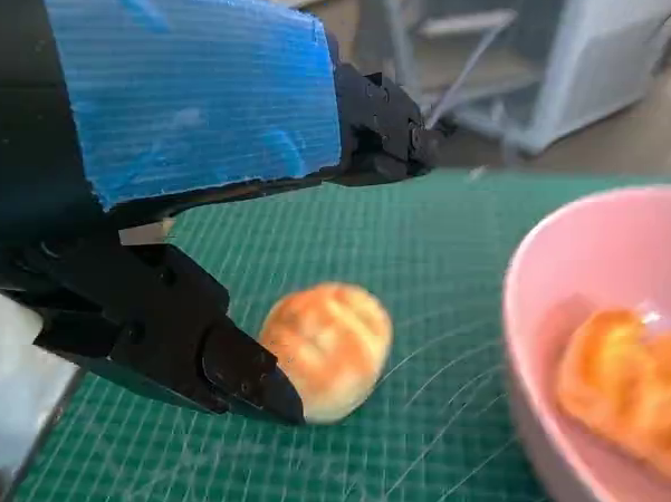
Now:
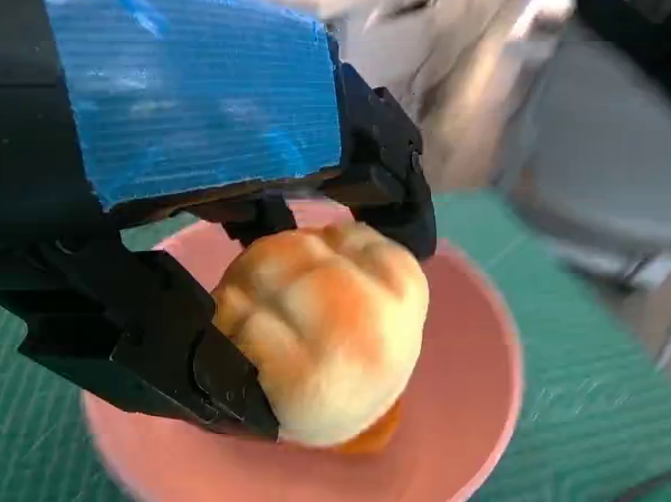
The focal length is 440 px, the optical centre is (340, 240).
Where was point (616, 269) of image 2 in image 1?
out of view
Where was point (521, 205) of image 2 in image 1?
out of view
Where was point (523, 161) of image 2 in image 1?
out of view
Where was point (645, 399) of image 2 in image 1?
out of view
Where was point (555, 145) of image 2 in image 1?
out of view
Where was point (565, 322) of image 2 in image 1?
out of view
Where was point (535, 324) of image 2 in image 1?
out of view
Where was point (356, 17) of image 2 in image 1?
out of view
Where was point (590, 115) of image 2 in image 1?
out of view
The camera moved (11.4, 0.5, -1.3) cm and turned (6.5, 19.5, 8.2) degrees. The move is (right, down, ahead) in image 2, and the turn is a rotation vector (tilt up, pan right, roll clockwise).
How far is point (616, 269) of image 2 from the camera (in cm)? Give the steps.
In image 1: out of view, so can't triangulate
Estimated depth ≈ 123.1 cm
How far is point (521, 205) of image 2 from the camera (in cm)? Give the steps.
In image 1: out of view, so can't triangulate
Estimated depth ≈ 99.9 cm
